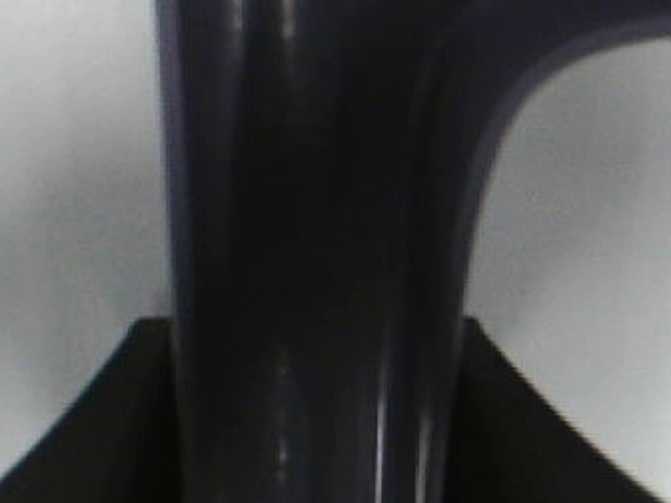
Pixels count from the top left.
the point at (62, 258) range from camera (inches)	4.8
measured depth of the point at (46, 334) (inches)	4.9
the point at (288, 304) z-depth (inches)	4.6
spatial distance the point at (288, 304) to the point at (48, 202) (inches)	1.2
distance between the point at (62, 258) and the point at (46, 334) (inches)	0.4
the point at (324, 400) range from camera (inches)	4.8
